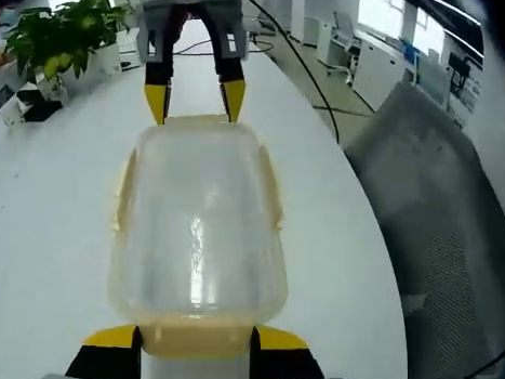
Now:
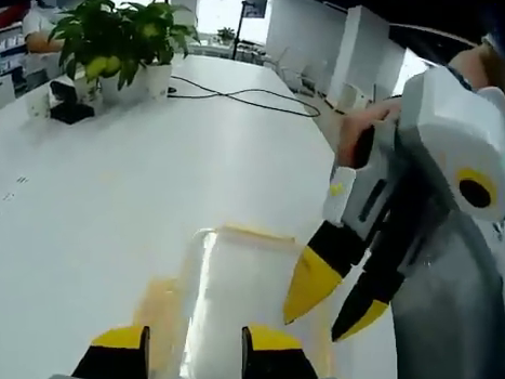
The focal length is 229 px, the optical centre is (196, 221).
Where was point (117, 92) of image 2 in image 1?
[76, 81]
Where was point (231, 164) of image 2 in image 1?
[185, 106]
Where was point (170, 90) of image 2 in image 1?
[123, 64]
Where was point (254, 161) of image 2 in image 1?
[205, 100]
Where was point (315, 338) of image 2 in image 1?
[280, 225]
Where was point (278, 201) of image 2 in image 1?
hidden
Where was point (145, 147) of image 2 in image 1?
[110, 116]
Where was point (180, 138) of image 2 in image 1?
[138, 100]
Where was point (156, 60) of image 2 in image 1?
[103, 42]
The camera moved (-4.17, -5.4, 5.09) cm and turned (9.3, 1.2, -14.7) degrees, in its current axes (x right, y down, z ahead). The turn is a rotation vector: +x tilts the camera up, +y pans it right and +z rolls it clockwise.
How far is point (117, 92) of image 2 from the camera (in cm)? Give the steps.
Same point in image 1: (76, 81)
Lens distortion: too large to triangulate
Depth ≈ 50.1 cm
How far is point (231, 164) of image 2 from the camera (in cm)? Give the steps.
Same point in image 1: (185, 106)
Lens distortion: too large to triangulate
Depth ≈ 37.3 cm
